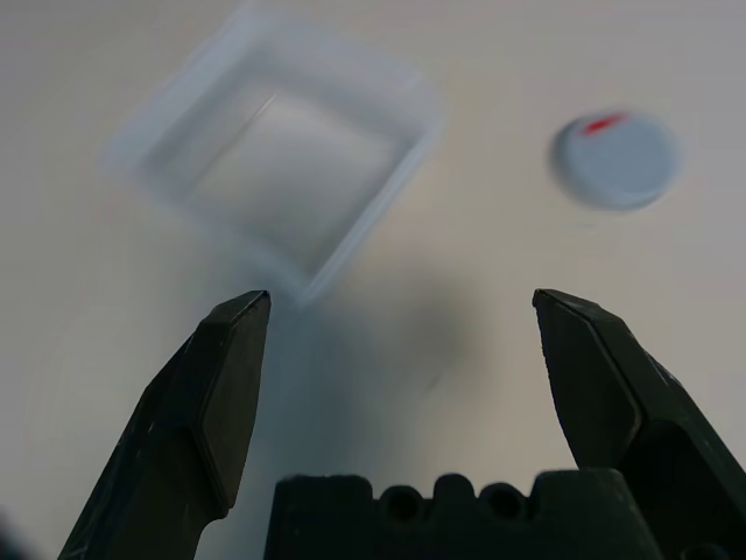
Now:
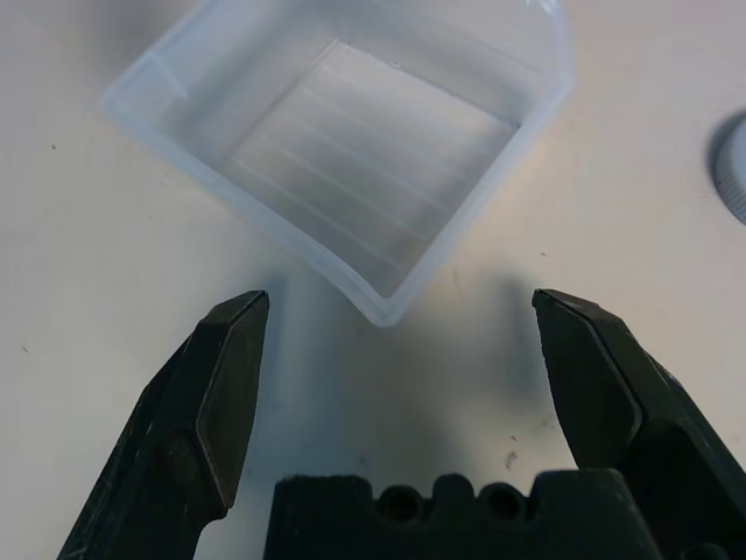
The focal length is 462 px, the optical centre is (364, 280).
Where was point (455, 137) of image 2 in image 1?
[367, 160]
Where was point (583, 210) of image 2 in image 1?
[462, 205]
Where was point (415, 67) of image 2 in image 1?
[334, 110]
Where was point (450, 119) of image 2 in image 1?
[363, 147]
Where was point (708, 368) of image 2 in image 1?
hidden
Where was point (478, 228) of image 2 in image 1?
[389, 224]
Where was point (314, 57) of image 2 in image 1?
[255, 107]
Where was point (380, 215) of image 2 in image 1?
[316, 221]
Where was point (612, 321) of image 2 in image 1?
on the gripper
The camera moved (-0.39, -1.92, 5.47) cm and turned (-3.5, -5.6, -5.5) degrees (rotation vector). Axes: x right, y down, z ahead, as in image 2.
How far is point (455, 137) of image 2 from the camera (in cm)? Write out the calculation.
Same point in image 1: (367, 160)
Lens distortion: small
Corrected for the turn = (367, 160) rotated by (3.5, 5.6, 5.5) degrees = (426, 132)
Shift in x = 426 - 455 = -29 px
Pixels from centre = 426 - 364 = 62 px
Depth = (focal length * move right - pixels from centre * move ahead) / shift = (462 * (-0.39) - 62 * 5.47) / (-29) = (-180.18 - 339.14) / (-29) = -519.32 / (-29) = 17.9 cm
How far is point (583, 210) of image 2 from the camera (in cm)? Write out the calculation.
Same point in image 1: (462, 205)
Lens distortion: small
Corrected for the turn = (462, 205) rotated by (3.5, 5.6, 5.5) degrees = (520, 186)
Shift in x = 520 - 583 = -63 px
Pixels from centre = 520 - 364 = 156 px
Depth = (focal length * move right - pixels from centre * move ahead) / shift = (462 * (-0.39) - 156 * 5.47) / (-63) = (-180.18 - 853.32) / (-63) = -1033.5 / (-63) = 16.4 cm
